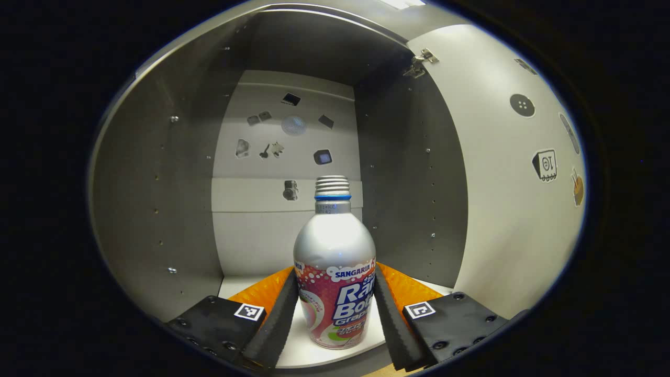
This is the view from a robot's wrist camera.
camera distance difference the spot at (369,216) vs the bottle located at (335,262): 30.4 cm
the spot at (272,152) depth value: 34.1 cm
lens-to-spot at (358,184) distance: 42.0 cm
